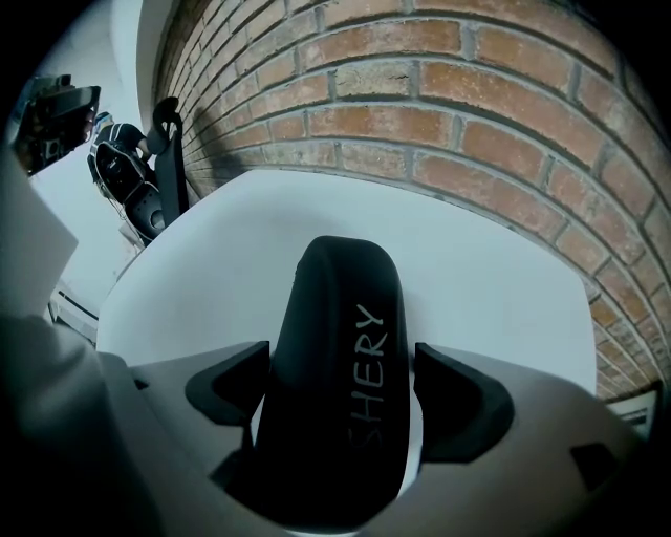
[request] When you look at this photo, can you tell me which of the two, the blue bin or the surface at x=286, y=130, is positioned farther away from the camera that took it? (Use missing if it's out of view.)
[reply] missing
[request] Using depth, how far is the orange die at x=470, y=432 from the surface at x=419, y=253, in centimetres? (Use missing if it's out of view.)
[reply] missing
[request] distance between the surface at x=397, y=213 and the surface at x=373, y=267, in centimetres?
[reply] 13.1
[request] The surface at x=379, y=164 or the surface at x=246, y=320, farther from camera?
[reply] surface at x=379, y=164
